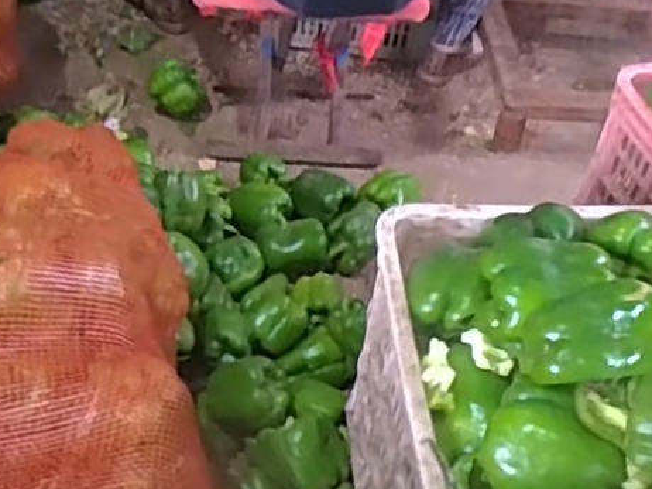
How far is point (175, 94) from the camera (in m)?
1.42
